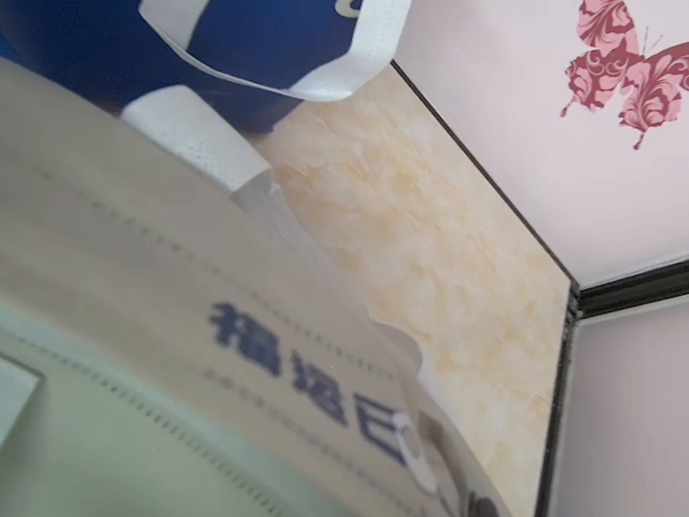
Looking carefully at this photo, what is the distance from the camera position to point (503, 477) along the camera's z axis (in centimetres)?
45.3

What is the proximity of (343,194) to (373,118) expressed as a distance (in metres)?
0.095

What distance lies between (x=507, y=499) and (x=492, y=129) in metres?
0.384

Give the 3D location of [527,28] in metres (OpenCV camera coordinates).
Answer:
(0.188, -0.222, 0.477)

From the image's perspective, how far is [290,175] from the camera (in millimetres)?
422

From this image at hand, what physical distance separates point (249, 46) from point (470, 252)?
1.027 ft

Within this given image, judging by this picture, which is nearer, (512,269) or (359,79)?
(359,79)

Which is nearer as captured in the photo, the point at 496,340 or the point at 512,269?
the point at 496,340

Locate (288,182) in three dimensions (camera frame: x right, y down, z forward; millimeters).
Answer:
(-41, -57, 419)

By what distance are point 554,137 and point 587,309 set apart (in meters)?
0.266

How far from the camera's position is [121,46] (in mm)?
286

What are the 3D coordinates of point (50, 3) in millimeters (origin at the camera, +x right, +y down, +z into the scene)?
(-129, -108, 260)

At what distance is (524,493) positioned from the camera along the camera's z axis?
463 millimetres

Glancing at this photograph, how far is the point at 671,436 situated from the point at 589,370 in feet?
0.489

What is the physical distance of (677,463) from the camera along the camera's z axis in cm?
46.6

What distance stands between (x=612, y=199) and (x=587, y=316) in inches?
7.48

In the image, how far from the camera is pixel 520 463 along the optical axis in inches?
18.67

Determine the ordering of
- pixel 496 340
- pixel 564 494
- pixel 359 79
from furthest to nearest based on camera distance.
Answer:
pixel 564 494
pixel 496 340
pixel 359 79

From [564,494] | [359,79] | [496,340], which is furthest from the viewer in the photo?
[564,494]

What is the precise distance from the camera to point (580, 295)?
2.222 ft

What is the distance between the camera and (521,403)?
50.0cm

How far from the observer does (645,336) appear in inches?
23.06
